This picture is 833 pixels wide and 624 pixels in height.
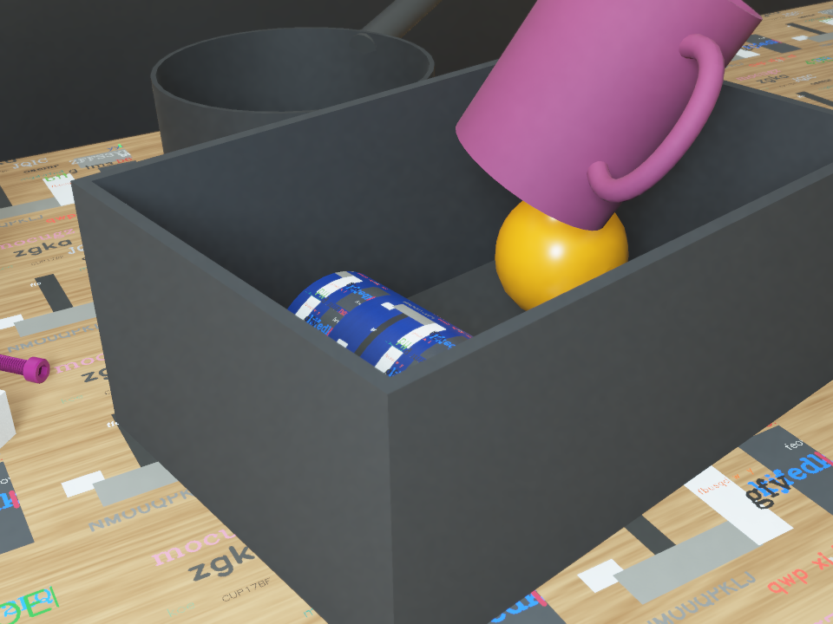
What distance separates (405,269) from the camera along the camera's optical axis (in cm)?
56.1

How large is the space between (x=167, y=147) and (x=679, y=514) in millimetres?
363

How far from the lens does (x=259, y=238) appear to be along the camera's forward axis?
487mm

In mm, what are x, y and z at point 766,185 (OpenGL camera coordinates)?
(173, 63, -517)

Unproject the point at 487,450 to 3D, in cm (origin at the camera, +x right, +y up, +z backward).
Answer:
(2.2, -4.4, -33.2)

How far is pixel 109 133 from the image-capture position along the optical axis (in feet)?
3.505

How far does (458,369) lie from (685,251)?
10.9cm

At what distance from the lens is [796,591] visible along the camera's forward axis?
386mm

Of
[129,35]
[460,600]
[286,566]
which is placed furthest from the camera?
[129,35]

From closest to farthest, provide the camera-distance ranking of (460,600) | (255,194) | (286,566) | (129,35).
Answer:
(460,600)
(286,566)
(255,194)
(129,35)

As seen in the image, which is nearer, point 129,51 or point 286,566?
point 286,566

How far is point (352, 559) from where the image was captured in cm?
34.1

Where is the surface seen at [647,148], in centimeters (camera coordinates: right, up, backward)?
(10.1, 7.1, -45.6)

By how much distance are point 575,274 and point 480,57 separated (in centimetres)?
80.6

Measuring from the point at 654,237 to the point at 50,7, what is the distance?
26.46 inches

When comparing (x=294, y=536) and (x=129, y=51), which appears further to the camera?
(x=129, y=51)

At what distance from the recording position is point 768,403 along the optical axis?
464 mm

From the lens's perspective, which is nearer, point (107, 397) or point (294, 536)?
point (294, 536)

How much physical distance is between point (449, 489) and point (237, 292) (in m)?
0.093

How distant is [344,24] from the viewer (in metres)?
1.149

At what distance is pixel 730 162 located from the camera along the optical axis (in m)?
0.529

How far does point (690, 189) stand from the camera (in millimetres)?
553

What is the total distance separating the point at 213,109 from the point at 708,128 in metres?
0.261
